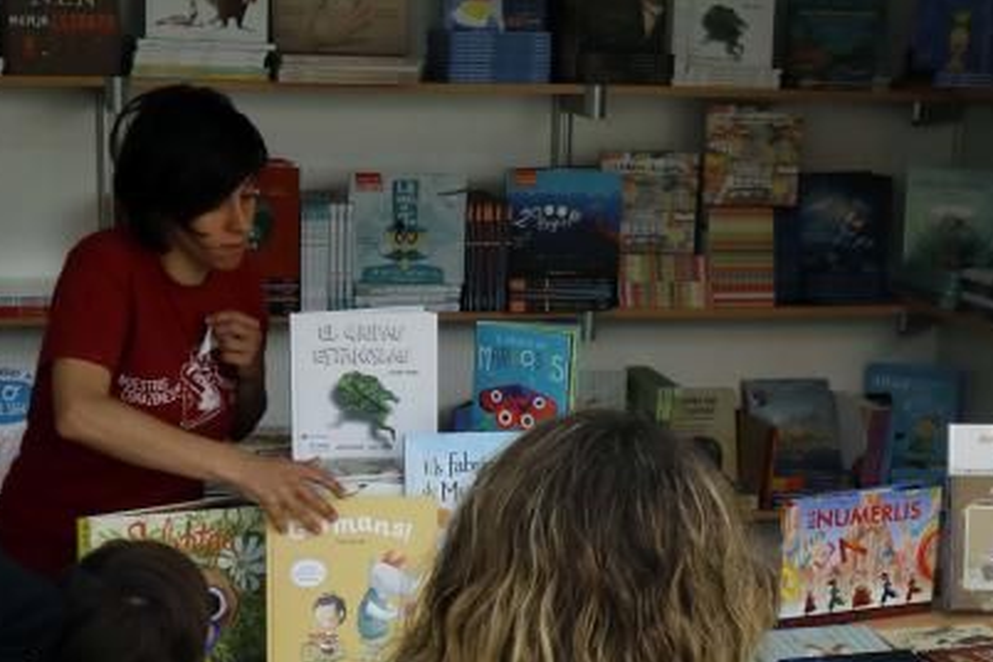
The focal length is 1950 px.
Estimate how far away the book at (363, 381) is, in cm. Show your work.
Edge pixels: (361, 308), (361, 473)
True span ~ 22.6 cm
Span in pixels = 473 - 308 = 165 px
Distance from the camera = focal length * true span / span in pixels = 1950 * 22.6 / 165 = 267.1 cm
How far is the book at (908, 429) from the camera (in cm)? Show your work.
Edge pixels: (910, 362), (910, 483)
True span ~ 33.6 cm
Span in pixels = 483 - 362 = 121 px
Distance from the camera = focal length * true span / span in pixels = 1950 * 33.6 / 121 = 541.5 cm
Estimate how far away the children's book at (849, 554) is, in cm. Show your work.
Edge pixels: (778, 553), (939, 553)
True span ~ 25.3 cm
Span in pixels = 939 - 778 = 161 px
Distance from the camera = focal length * true span / span in pixels = 1950 * 25.3 / 161 = 306.4 cm
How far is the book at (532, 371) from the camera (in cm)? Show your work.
Edge pixels: (519, 319), (519, 434)
True span ~ 16.0 cm
Span in pixels = 434 - 319 = 115 px
Distance from the camera = focal length * true span / span in pixels = 1950 * 16.0 / 115 = 271.3 cm
